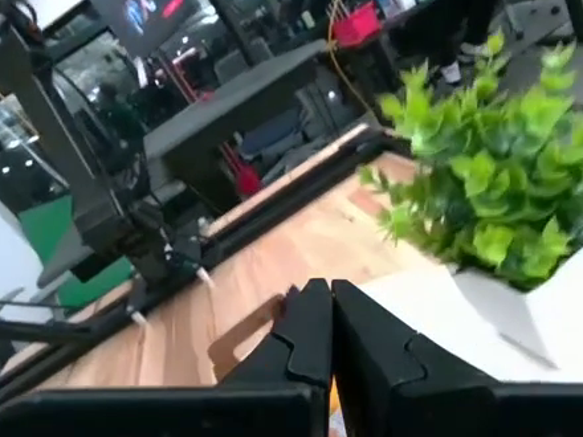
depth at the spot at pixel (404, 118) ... 17.9 cm.
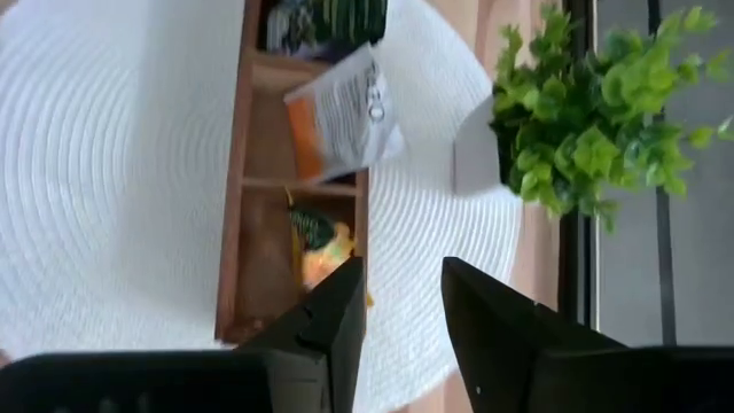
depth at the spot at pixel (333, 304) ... 7.4 cm.
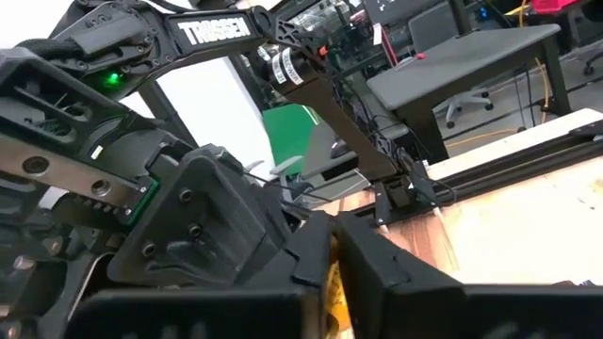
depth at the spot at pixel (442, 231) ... 53.6 cm.
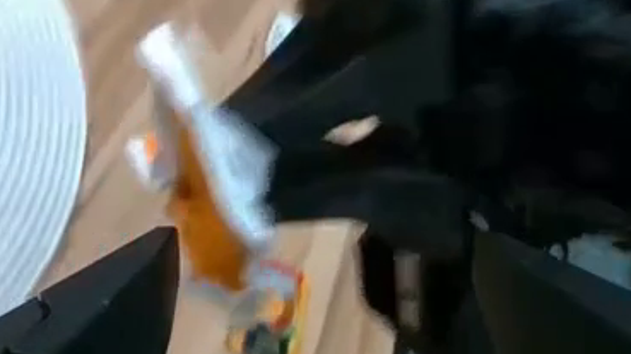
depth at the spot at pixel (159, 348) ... 9.5 cm.
